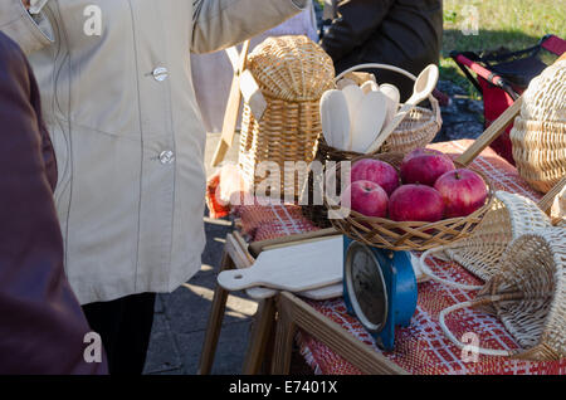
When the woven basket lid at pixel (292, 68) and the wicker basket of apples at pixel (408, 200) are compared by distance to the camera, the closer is the wicker basket of apples.
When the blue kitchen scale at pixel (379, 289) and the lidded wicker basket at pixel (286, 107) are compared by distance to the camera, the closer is the blue kitchen scale.
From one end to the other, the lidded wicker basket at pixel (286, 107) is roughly 1.2 feet.
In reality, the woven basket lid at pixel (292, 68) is 0.6 feet wide.
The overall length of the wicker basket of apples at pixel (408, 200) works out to 0.9 feet.
